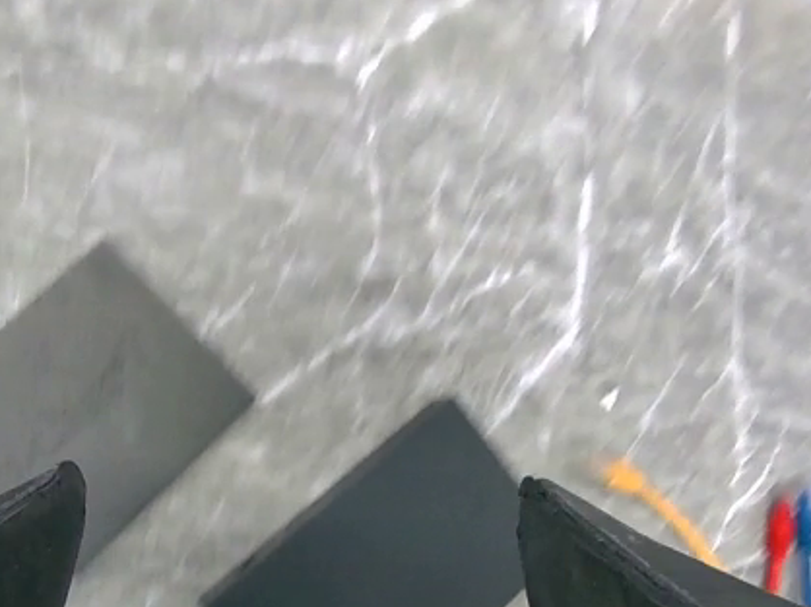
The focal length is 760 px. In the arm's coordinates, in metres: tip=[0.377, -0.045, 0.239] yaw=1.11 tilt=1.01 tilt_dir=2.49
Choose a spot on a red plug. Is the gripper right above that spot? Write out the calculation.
Red plug: pixel (782, 530)
Where the gripper would land: (188, 479)
Offset right in the image ≈ 0.344 m
Offset up in the image ≈ -0.028 m
Image right, in the arm's axes = (cos(yaw), sin(yaw)) = (cos(1.11), sin(1.11)) = (0.445, 0.896)
Image up, in the arm's axes = (-sin(yaw), cos(yaw)) = (-0.896, 0.445)
Move = offset right × image right + offset up × image up = 0.344 × (0.445, 0.896) + (-0.028) × (-0.896, 0.445) = (0.178, 0.296) m
Target = tip + move = (0.377, -0.045) + (0.178, 0.296) = (0.555, 0.251) m
Distance to move = √(0.178² + 0.296²) = 0.345 m
Lined up (within 0.02 m)? 0.345 ≥ 0.02, so no
